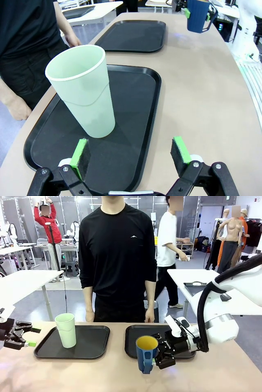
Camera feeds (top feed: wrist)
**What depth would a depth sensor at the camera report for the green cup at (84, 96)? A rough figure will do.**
18 cm

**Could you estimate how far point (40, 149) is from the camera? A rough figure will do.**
27 cm

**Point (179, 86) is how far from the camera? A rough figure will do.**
37 cm

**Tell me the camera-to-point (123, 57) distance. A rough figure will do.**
48 cm

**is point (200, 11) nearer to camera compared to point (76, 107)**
no

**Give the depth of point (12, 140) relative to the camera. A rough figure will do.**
127 cm

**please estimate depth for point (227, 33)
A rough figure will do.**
189 cm

